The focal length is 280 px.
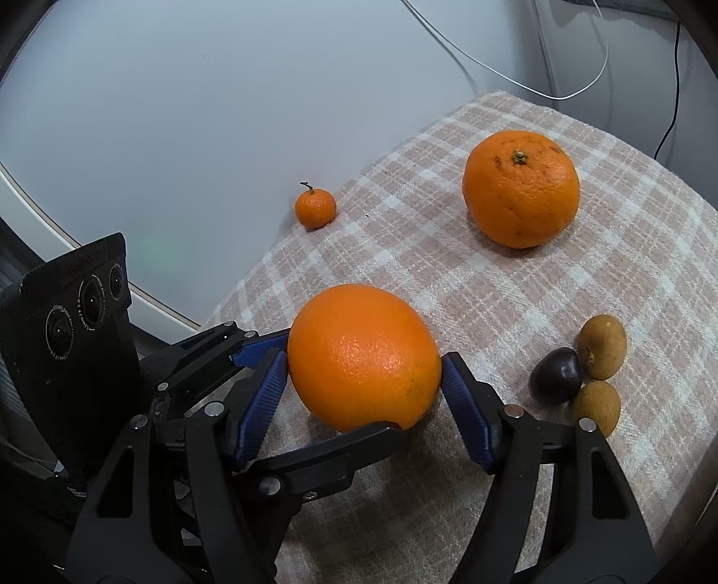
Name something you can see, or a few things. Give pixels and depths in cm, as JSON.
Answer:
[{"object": "large orange", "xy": [363, 354], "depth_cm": 9.3}, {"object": "small mandarin", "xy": [315, 207], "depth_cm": 22.7}]

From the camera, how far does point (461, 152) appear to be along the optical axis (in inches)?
8.29

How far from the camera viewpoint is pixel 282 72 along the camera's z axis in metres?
0.173

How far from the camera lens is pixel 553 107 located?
0.306m

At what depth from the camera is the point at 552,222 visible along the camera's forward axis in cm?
11.2

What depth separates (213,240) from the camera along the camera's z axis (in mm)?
240

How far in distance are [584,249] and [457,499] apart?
0.491 feet

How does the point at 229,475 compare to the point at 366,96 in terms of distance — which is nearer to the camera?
the point at 229,475

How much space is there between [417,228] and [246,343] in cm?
13.5

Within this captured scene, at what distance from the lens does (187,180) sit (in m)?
0.195

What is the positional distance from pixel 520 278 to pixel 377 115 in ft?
0.663

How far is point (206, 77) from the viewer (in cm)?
14.7

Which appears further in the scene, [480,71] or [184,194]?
[480,71]

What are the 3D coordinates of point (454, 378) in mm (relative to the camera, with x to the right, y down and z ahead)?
(36, 36, 97)

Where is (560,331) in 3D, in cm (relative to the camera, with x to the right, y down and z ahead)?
(9.9, 2.4, 11.1)

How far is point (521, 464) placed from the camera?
4.9cm

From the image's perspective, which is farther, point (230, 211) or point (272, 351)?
point (230, 211)

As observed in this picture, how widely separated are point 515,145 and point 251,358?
0.184m
